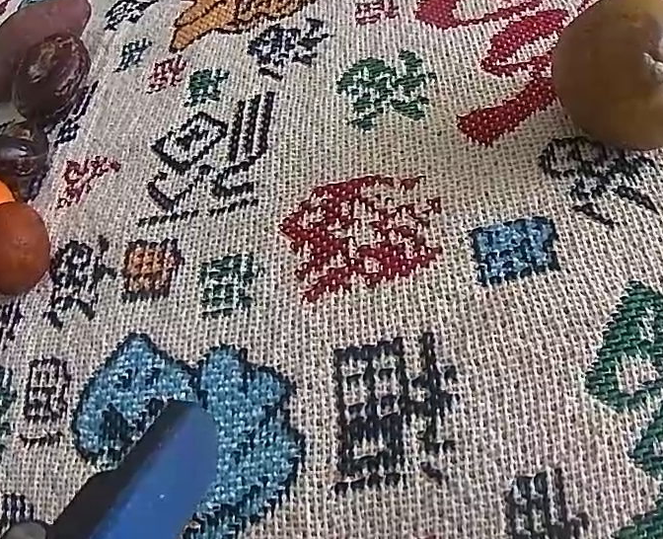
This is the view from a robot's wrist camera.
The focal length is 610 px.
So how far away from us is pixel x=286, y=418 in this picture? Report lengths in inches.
6.1 inches.
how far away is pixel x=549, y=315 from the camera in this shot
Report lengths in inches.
5.8 inches.
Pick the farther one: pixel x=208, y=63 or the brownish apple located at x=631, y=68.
Pixel x=208, y=63.
